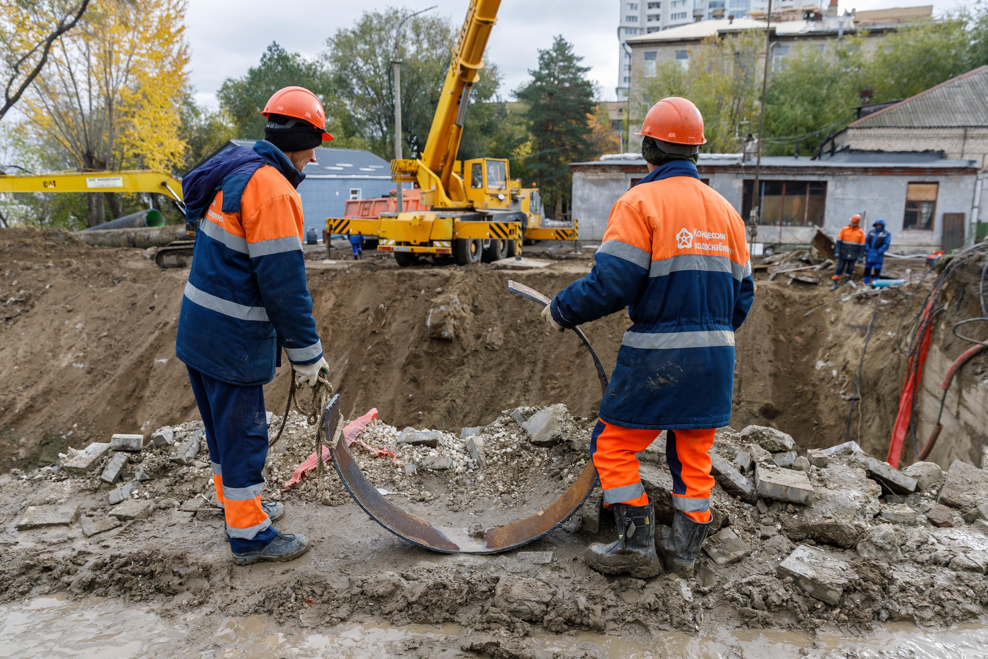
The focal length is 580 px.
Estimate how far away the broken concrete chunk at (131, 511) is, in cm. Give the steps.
Edges: (109, 511), (154, 508)
Actual size ≈ 24.8 cm
Size in pixels = sqrt((154 - 109)^2 + (511 - 508)^2) = 45 px
Depth = focal length * actual size / size in pixels = 580 * 24.8 / 45 = 319.6 cm
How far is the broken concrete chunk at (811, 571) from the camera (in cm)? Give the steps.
Edges: (781, 561), (840, 597)
Actual size ≈ 28.6 cm
Size in pixels = sqrt((840 - 781)^2 + (597 - 561)^2) = 69 px
Depth = focal length * actual size / size in pixels = 580 * 28.6 / 69 = 240.4 cm
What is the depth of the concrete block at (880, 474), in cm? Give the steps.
Edges: (850, 455), (914, 491)
Actual size ≈ 40.8 cm
Size in pixels = sqrt((914 - 850)^2 + (491 - 455)^2) = 73 px
Depth = focal length * actual size / size in pixels = 580 * 40.8 / 73 = 324.2 cm
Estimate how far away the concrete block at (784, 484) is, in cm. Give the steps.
Edges: (755, 480), (813, 490)
Actual size ≈ 30.3 cm
Size in pixels = sqrt((813 - 755)^2 + (490 - 480)^2) = 59 px
Depth = focal length * actual size / size in pixels = 580 * 30.3 / 59 = 297.9 cm
